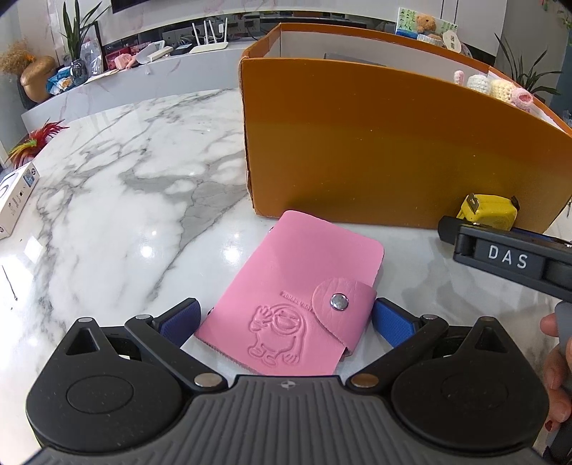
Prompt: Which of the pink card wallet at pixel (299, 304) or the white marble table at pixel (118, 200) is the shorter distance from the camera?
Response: pink card wallet

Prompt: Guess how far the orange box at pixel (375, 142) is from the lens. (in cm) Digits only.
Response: 14

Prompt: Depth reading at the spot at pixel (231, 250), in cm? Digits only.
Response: 18

